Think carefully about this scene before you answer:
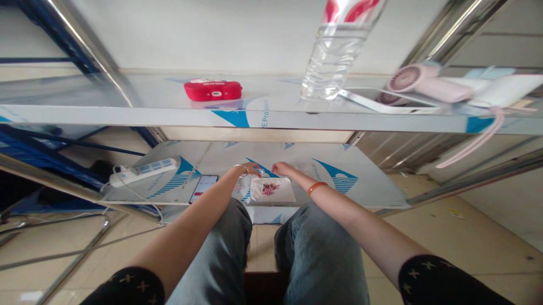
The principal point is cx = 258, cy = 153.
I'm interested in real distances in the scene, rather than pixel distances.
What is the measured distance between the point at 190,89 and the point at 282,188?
52.1 centimetres

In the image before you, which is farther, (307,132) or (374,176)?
(307,132)

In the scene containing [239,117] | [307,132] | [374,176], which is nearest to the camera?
[239,117]

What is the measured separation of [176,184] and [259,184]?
0.346 meters

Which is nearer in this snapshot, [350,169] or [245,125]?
[245,125]

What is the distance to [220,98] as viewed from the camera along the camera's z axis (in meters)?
0.216

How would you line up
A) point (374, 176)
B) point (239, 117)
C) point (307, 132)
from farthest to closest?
point (307, 132)
point (374, 176)
point (239, 117)

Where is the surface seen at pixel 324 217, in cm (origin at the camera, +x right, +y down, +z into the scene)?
(13.8, 18.0, 28.5)

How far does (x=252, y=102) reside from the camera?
20.9cm

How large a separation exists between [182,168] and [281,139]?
0.570 metres

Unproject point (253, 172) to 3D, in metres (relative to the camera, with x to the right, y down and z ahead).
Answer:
(-0.020, 0.087, 0.472)

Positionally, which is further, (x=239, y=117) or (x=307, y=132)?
(x=307, y=132)

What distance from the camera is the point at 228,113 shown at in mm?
183

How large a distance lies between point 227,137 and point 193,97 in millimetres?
645

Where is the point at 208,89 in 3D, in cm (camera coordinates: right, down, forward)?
(-7.5, -12.6, 20.0)

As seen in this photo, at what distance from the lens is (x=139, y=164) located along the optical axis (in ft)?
2.067

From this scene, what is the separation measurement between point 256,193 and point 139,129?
0.784 m

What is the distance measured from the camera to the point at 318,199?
302mm

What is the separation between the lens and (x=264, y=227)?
0.854 metres

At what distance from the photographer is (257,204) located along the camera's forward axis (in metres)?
0.506

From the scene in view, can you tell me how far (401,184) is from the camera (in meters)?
1.182

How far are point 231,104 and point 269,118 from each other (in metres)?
0.064

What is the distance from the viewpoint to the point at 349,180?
586mm
